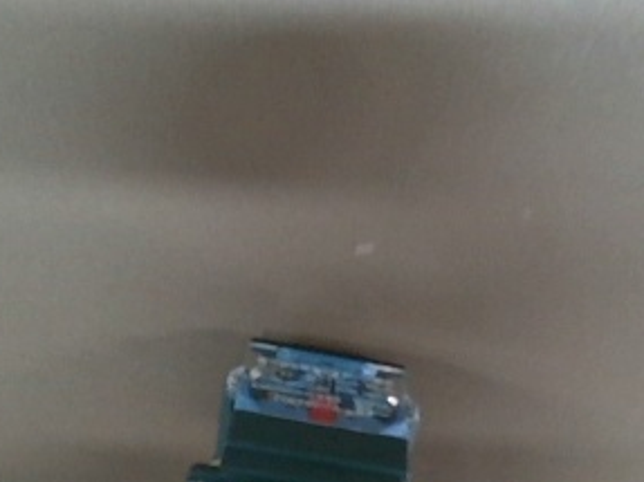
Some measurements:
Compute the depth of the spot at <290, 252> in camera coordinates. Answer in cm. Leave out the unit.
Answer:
17.9
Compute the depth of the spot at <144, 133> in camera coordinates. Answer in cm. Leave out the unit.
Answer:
17.5
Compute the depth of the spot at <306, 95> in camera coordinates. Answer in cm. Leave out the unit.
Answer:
17.1
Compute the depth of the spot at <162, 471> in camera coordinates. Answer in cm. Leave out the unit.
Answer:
19.3
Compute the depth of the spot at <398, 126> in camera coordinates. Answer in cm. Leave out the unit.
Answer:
17.2
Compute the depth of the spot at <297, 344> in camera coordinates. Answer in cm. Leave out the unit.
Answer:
18.4
